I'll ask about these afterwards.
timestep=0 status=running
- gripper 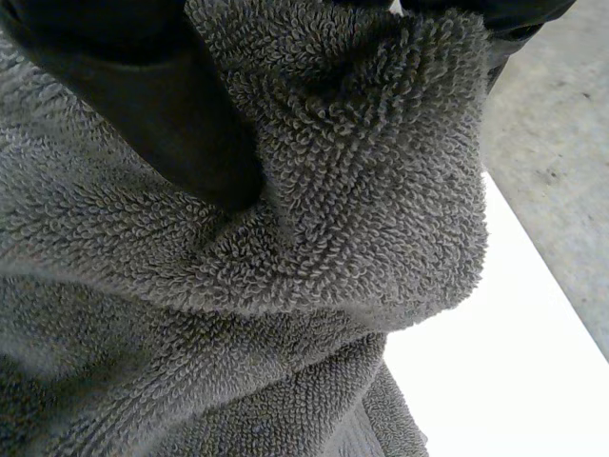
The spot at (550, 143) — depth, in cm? 57.6 centimeters
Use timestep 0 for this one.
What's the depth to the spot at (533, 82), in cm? 58.4 centimeters
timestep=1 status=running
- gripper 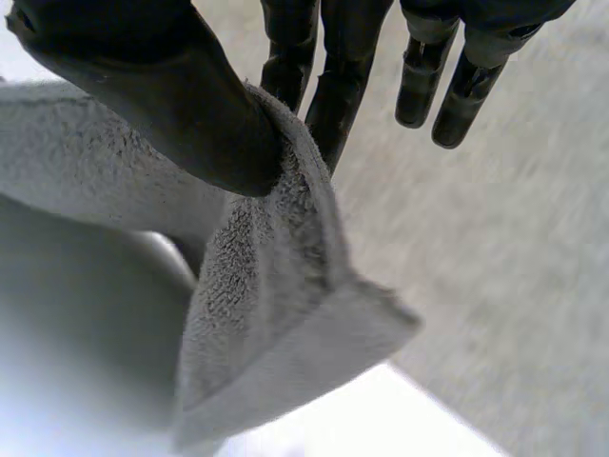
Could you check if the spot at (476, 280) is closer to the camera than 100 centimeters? yes
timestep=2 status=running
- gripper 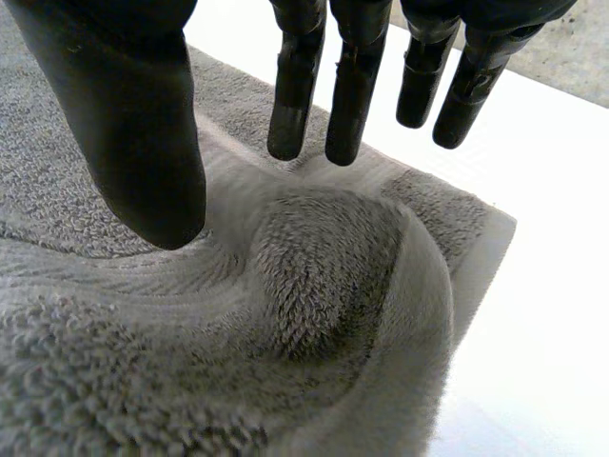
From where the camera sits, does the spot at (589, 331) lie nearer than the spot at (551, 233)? yes
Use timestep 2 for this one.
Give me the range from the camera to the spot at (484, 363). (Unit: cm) 24.8 centimeters
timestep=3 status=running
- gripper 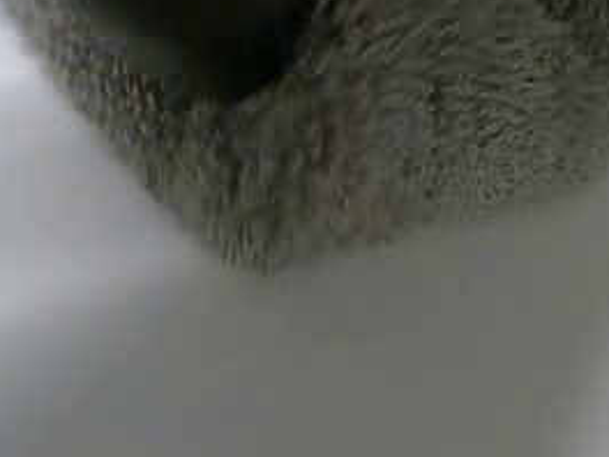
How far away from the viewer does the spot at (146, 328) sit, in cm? 25.8 centimeters
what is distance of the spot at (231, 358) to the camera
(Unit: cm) 25.7 centimeters
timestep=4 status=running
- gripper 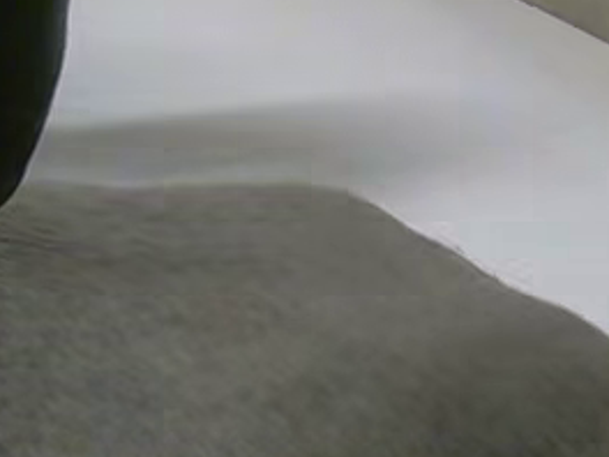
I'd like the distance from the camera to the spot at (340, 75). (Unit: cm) 61.8 centimeters
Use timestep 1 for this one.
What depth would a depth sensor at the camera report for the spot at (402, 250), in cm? 62.0 centimeters
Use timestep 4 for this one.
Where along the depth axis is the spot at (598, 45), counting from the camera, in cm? 80.3 centimeters
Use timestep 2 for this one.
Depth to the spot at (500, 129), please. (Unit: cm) 41.0 centimeters
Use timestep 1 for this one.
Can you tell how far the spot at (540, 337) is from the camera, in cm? 53.6 centimeters
